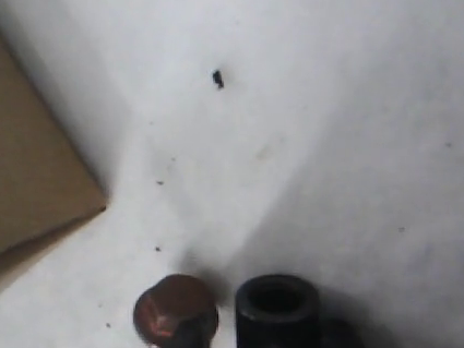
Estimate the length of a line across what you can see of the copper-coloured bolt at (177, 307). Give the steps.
Physical size ≈ 2.0 cm
Endpoints: (133, 317), (215, 300)
Size in the image = sqrt((215 - 133)^2 + (317 - 300)^2) = 84 px
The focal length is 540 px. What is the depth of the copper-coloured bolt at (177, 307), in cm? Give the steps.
Distance from the camera = focal length * physical size / size in the image = 540 * 2.0 / 84 = 12.9 cm
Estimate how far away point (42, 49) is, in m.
0.134
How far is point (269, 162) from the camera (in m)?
0.112
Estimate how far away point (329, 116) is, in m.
0.102
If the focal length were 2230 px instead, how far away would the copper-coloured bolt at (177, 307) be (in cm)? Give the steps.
Distance from the camera = focal length * physical size / size in the image = 2230 * 2.0 / 84 = 53.1 cm
